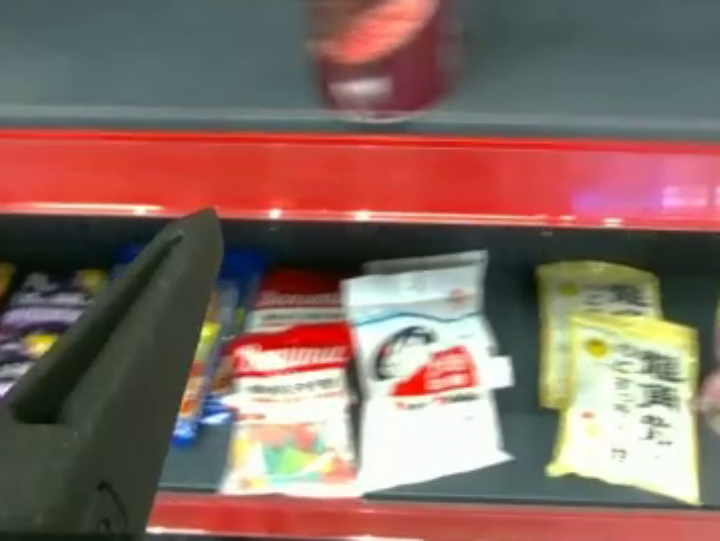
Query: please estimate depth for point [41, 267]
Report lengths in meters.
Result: It's 0.820m away.
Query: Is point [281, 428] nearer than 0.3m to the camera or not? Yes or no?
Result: no
